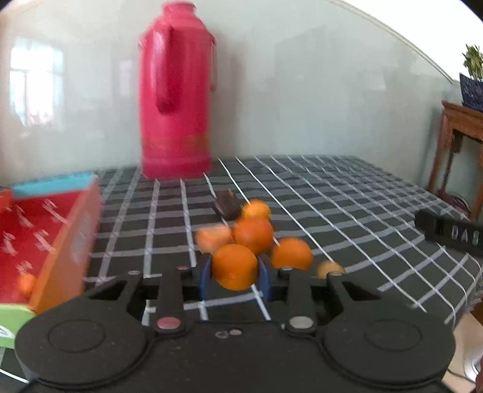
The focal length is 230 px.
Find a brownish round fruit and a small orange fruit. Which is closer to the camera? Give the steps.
Brownish round fruit: at (327, 266), depth ~ 17.2 cm
Small orange fruit: at (254, 234), depth ~ 21.0 cm
Compare the depths: 17.2 < 21.0
Answer: brownish round fruit
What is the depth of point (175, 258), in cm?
21.0
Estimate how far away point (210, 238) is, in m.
0.208
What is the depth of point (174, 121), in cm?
35.8
